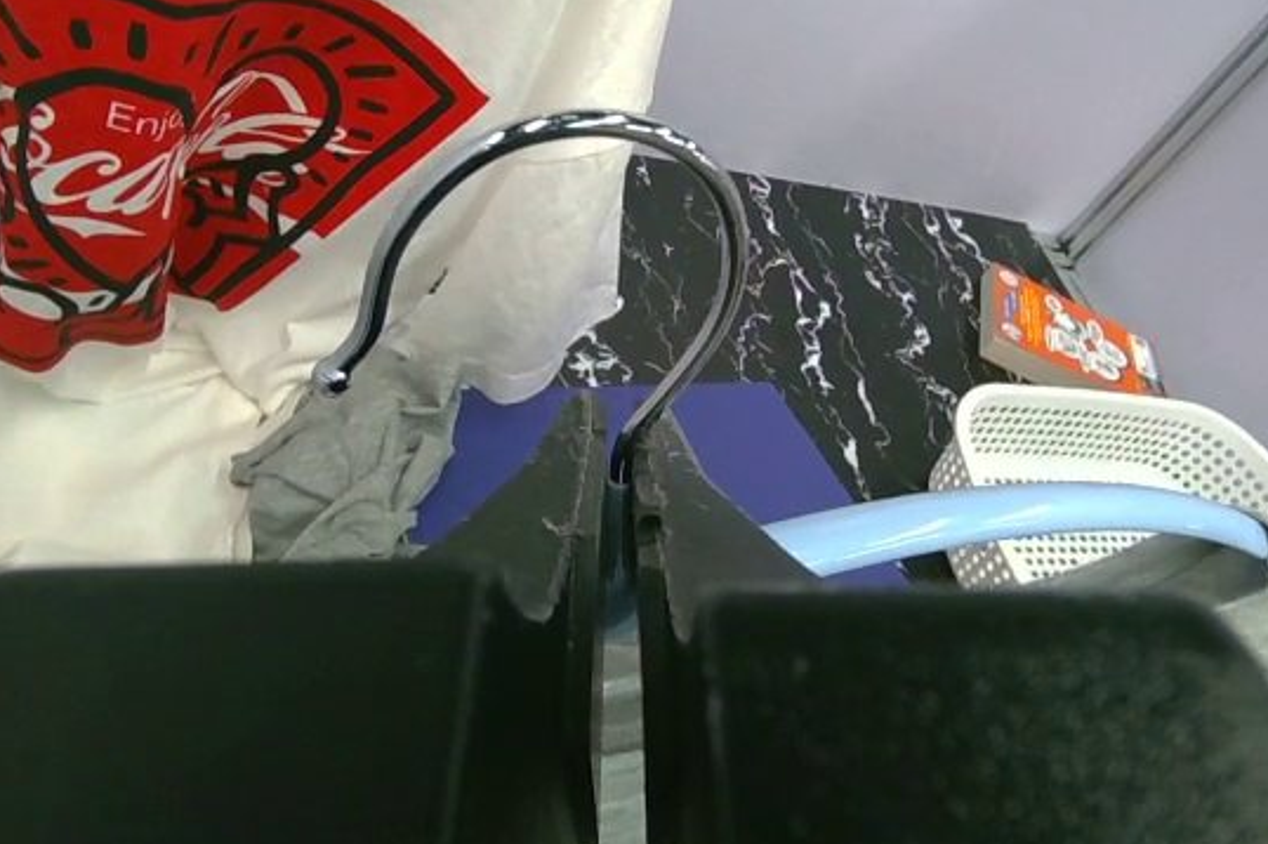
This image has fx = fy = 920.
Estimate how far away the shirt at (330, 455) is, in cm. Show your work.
Real size ≈ 11.6 cm
Endpoints: (241, 455), (448, 455)
Apparent size = 448 - 241 = 207 px
Distance = focal length × real size / apparent size = 920 × 11.6 / 207 = 51.6 cm
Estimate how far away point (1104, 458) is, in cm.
83.7
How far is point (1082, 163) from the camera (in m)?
1.064
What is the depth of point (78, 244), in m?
0.396
